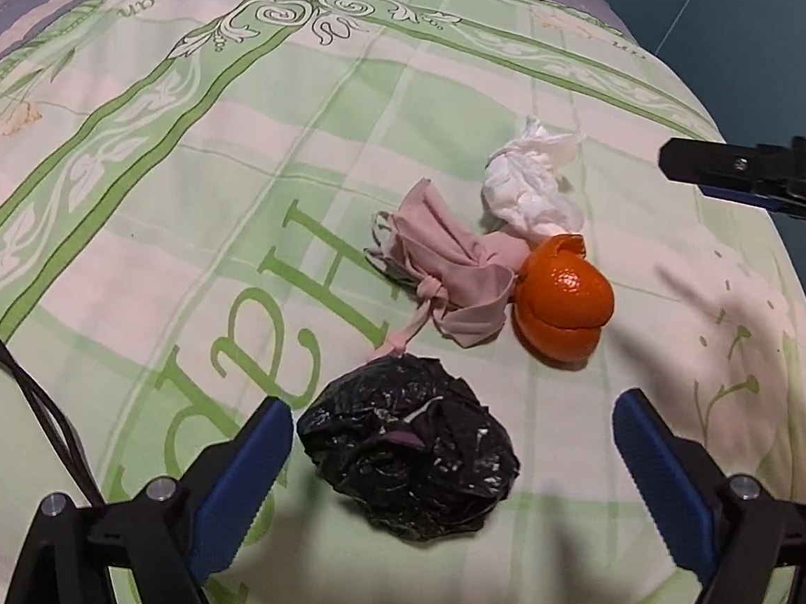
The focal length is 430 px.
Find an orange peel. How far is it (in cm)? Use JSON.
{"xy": [563, 303], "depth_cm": 19.5}
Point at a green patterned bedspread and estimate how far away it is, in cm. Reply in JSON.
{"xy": [186, 197], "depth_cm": 21.2}
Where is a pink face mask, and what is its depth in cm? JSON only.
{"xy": [452, 271], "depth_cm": 20.3}
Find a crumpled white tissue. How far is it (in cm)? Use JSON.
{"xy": [530, 187], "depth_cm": 24.6}
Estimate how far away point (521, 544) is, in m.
0.152
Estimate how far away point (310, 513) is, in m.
0.138
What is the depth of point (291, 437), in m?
0.112
